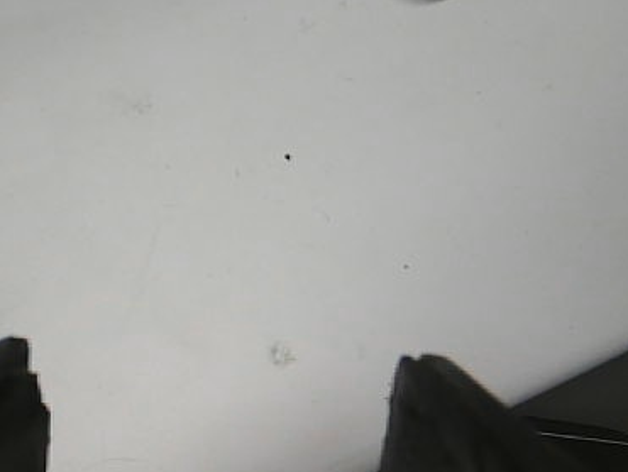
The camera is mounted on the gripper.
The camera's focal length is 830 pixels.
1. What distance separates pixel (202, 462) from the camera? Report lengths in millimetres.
Close to 307 millimetres.
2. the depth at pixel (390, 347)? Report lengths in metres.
I'd say 0.326 metres.
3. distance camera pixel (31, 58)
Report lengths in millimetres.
About 340 millimetres.
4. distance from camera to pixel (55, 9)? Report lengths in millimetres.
About 347 millimetres.
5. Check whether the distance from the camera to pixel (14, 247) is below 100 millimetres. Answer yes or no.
no
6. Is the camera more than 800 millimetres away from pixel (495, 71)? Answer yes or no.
no
